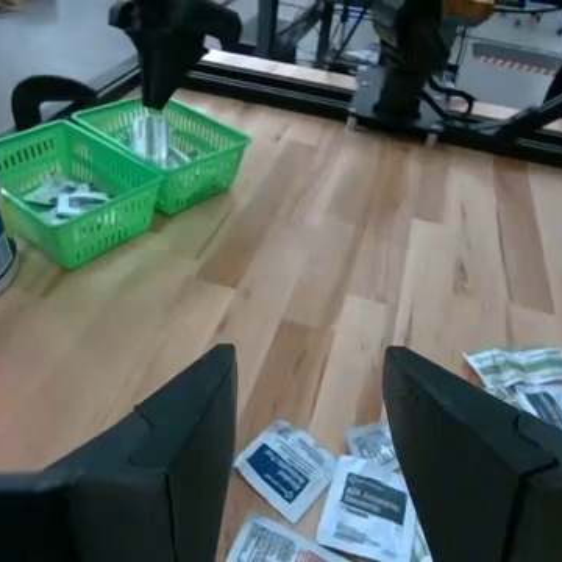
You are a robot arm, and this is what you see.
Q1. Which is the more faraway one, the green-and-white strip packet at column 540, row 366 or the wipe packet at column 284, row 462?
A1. green-and-white strip packet

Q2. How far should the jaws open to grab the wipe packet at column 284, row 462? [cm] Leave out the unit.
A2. 4.9

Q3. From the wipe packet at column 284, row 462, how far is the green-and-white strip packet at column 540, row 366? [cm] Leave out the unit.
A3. 21.7

